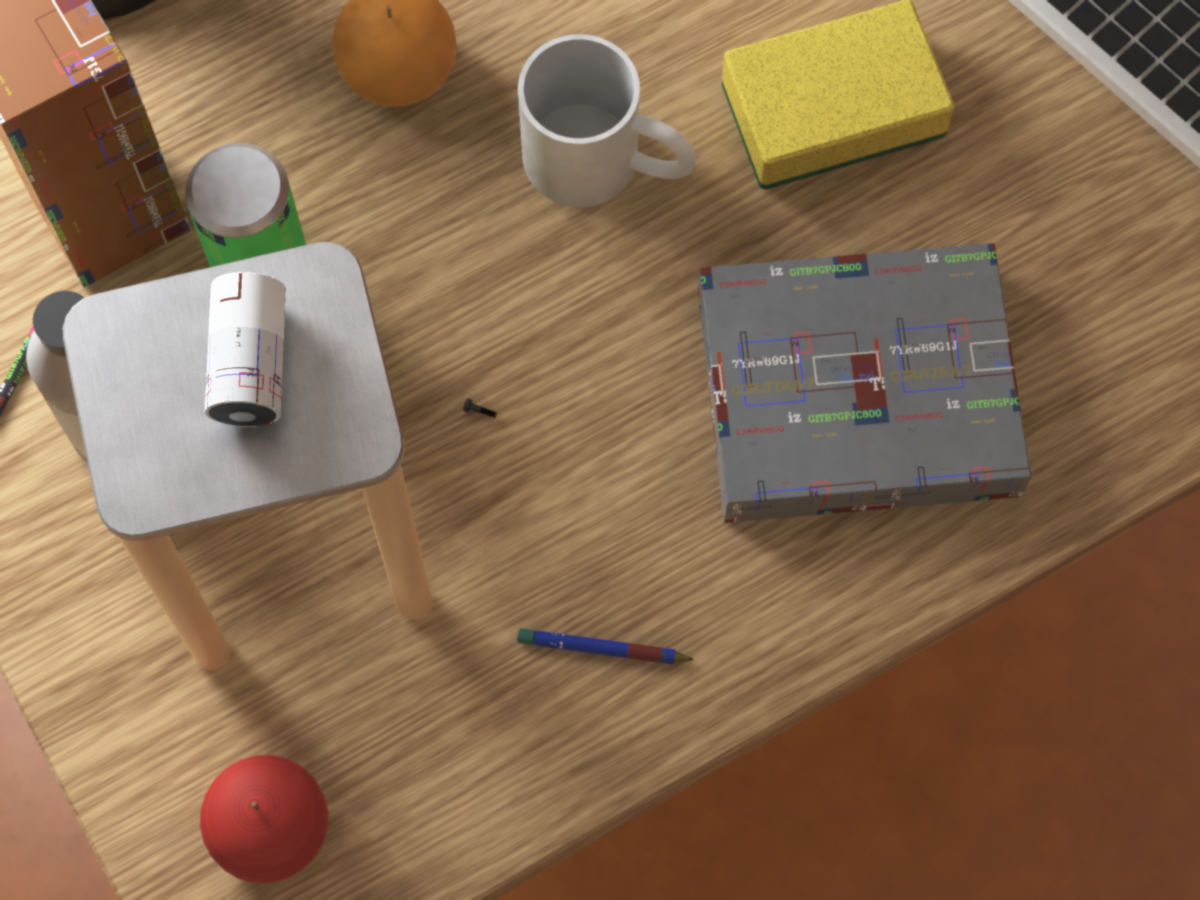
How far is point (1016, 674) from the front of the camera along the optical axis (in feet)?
7.508

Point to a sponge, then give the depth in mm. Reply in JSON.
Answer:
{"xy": [836, 94], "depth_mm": 1396}

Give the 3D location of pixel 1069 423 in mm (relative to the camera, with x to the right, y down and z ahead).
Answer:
(258, -15, 1371)

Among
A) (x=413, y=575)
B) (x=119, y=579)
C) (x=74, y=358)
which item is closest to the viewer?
(x=74, y=358)

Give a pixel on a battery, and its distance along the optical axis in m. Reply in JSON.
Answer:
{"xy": [245, 350], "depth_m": 1.089}

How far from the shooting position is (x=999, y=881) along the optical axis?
7.305 feet

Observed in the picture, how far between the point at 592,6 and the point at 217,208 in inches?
11.83

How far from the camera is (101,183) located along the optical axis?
1.308 metres

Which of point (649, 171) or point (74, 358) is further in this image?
point (649, 171)

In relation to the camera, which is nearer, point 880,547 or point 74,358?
point 74,358

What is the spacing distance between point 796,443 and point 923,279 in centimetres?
11.9

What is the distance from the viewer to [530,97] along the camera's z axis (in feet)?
4.544

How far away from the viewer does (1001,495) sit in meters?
1.351

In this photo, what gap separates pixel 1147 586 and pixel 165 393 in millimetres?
1398

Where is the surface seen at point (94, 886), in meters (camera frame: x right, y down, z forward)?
(-0.451, 0.389, 2.226)

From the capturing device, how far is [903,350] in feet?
4.425

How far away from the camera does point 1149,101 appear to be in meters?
1.420

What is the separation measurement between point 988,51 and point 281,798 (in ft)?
1.947

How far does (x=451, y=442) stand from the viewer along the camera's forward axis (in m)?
1.368
